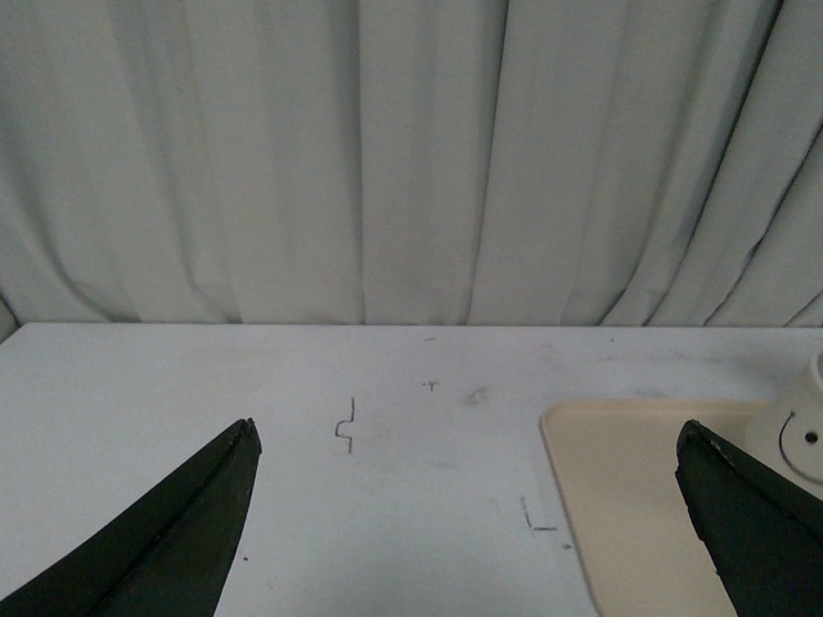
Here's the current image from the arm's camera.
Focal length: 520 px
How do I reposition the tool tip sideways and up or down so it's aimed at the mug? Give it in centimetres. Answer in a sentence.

You'd go 26.7 centimetres right and 19.4 centimetres down.

